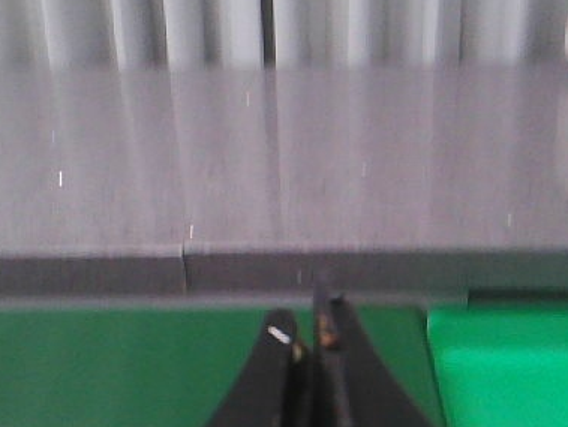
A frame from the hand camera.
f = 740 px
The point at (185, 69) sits 1.122 m from the camera.
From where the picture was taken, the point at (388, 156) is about 0.752 m away.
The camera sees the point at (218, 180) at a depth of 0.705 m.
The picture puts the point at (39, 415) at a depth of 0.456 m.
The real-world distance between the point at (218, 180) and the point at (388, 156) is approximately 0.179 m.
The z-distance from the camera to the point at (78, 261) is 0.583 m.
